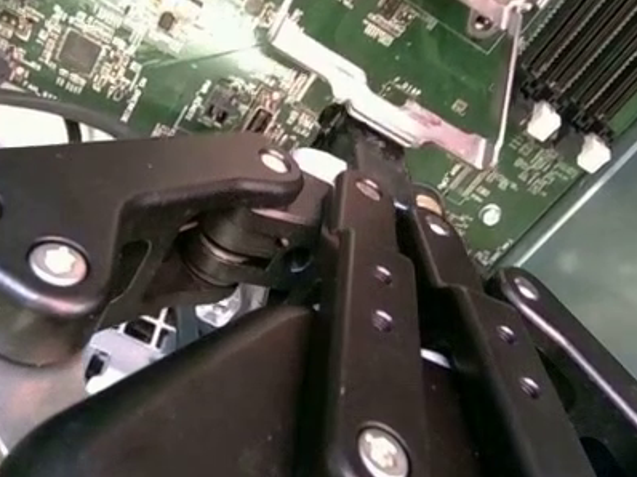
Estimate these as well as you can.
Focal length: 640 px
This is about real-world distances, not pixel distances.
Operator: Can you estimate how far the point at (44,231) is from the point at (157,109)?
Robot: ~14.0 centimetres
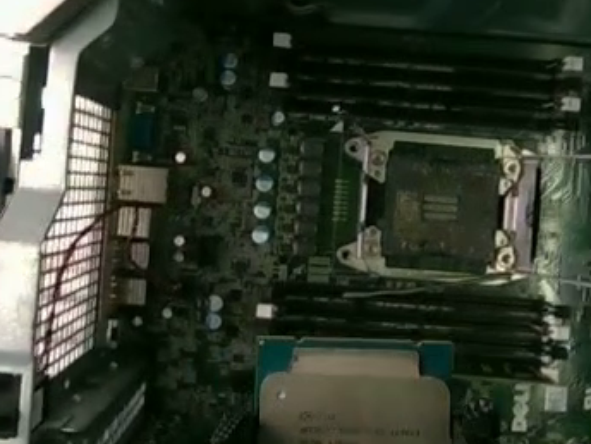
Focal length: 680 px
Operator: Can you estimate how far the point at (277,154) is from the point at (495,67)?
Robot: ~12.3 centimetres
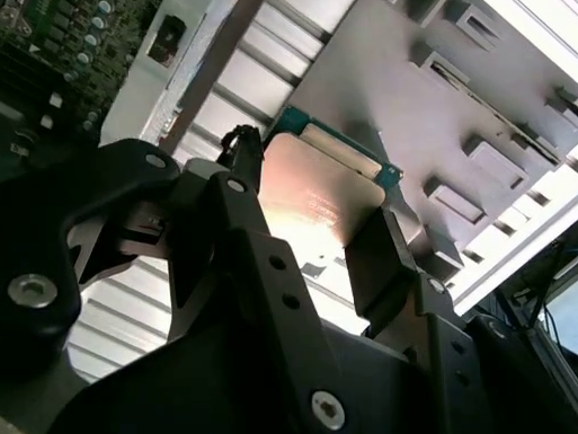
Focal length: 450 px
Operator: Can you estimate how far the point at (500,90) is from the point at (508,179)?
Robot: ~7.6 centimetres
